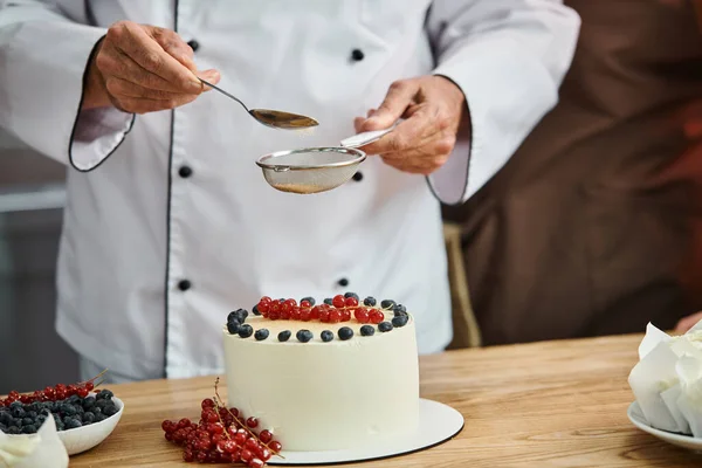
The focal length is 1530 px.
- Looking at the picture, what's the actual width of the white cake at [327, 380]? No need to be exact. Tell me briefly.
- 16 cm, roughly.
